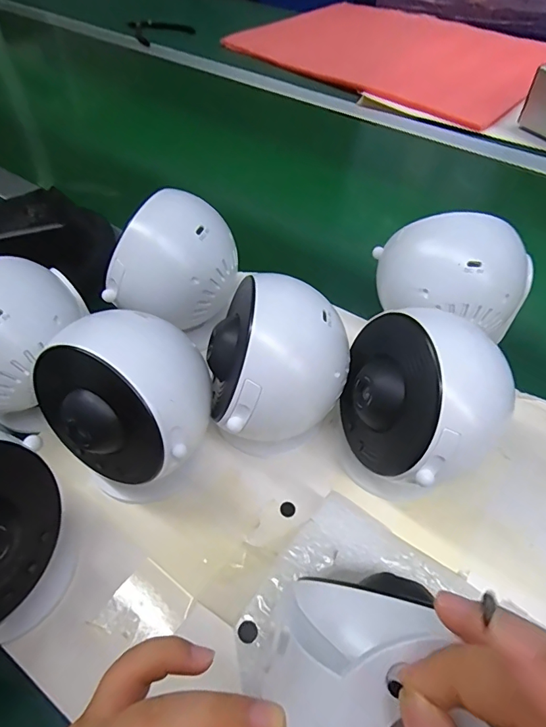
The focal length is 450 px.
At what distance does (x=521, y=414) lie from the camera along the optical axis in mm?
350

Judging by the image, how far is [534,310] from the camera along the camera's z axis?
1.118 m

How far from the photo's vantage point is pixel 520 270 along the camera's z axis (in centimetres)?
33.0

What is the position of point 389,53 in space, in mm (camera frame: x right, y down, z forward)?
(231, -612, 886)

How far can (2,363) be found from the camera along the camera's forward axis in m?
0.278

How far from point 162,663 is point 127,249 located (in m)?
0.251

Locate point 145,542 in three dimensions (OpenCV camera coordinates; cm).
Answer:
(-8.6, 12.0, 30.1)

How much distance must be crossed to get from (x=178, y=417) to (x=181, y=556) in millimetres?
104

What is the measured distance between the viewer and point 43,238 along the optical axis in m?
0.429

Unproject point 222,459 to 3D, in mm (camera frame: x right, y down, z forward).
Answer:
(-38, 72, 337)

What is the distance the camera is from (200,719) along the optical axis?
0.493ft

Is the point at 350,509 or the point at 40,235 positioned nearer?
the point at 350,509

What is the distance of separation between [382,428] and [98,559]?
20.3 cm

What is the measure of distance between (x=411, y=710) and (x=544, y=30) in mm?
1149

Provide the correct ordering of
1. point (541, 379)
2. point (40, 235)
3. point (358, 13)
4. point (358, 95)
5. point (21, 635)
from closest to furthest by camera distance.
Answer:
point (21, 635)
point (40, 235)
point (358, 95)
point (358, 13)
point (541, 379)

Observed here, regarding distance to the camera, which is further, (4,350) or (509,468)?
(509,468)

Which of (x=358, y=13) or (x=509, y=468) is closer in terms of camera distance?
(x=509, y=468)

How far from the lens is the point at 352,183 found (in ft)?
4.237

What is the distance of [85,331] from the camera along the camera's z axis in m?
0.253

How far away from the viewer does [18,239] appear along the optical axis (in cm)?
42.1

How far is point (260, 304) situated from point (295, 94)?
0.625 m

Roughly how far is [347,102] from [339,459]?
63.5 centimetres

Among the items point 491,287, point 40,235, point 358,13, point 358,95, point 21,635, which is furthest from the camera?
point 358,13
